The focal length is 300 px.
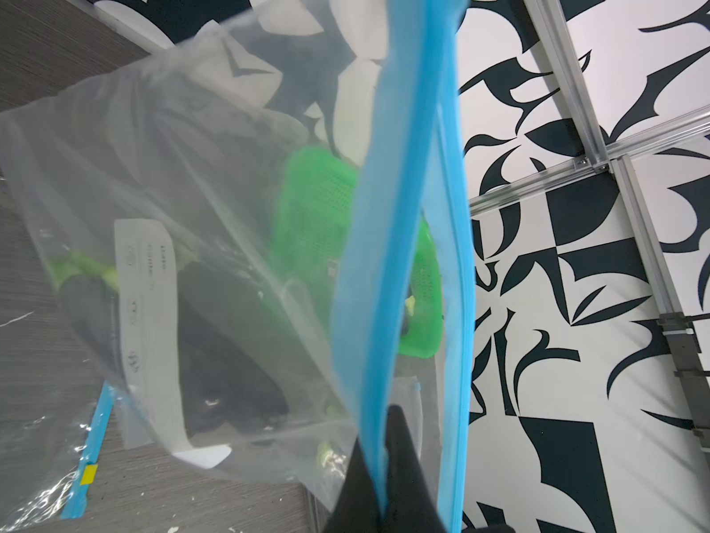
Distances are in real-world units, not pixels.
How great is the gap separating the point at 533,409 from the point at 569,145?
51.1 centimetres

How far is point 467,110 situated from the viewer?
50.5 centimetres

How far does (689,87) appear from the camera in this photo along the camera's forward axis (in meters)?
0.433

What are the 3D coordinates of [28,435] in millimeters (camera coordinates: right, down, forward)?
(-273, 133, 277)

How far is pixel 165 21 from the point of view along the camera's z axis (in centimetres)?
40.2

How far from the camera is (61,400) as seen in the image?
0.293 metres

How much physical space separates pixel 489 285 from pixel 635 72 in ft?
1.478

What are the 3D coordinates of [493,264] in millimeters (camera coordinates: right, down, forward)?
(348, -7, 718)

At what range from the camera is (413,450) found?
75mm

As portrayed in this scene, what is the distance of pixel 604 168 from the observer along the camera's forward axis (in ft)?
1.881

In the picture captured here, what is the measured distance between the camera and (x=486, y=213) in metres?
0.758

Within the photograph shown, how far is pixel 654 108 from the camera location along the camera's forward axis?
1.556 ft

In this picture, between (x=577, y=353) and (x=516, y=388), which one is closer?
(x=577, y=353)

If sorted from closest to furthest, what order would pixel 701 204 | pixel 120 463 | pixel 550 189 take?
pixel 120 463, pixel 701 204, pixel 550 189

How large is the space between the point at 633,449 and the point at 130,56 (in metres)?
0.935

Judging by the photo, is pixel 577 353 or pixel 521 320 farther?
pixel 521 320

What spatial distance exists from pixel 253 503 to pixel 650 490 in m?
0.608
